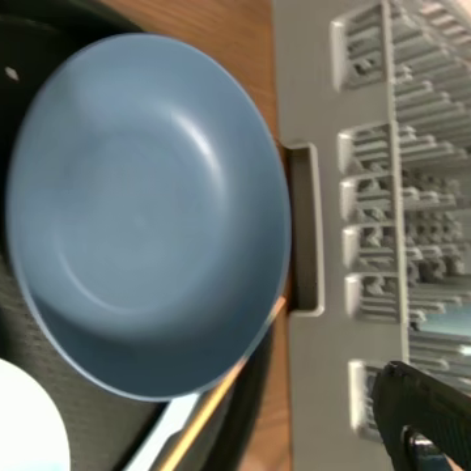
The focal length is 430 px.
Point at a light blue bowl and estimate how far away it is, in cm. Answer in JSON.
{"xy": [149, 208], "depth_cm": 28.3}
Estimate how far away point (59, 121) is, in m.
0.23
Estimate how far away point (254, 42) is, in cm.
37.9
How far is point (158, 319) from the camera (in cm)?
28.3
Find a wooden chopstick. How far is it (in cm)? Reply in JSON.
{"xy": [190, 432], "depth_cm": 28.5}
